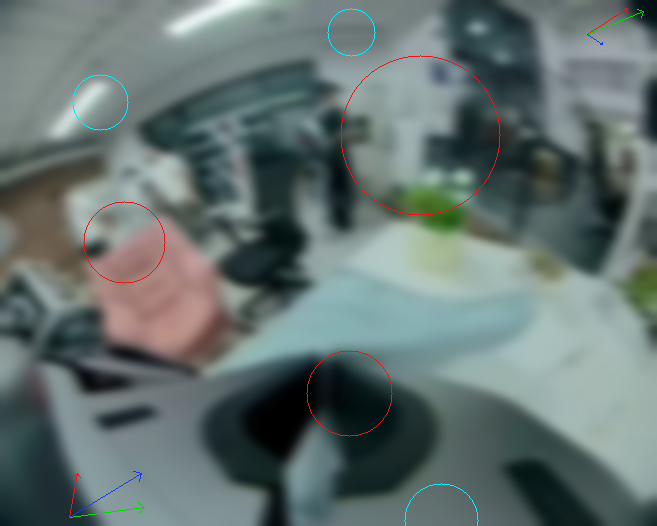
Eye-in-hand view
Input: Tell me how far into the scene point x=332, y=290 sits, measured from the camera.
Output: roughly 31.5 cm
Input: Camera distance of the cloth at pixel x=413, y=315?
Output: roughly 24.9 cm
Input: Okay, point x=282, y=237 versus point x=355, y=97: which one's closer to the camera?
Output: point x=282, y=237
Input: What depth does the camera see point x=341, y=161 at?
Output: roughly 165.6 cm
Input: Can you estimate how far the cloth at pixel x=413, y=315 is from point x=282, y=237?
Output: roughly 83.0 cm
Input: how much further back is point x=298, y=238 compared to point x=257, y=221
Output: roughly 33.3 cm
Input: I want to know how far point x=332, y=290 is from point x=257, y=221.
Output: roughly 64.4 cm
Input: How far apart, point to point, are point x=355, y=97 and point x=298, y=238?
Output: roughly 239.5 cm
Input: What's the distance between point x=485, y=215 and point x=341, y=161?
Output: roughly 154.9 cm
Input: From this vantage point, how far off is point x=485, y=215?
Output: roughly 155.1 cm
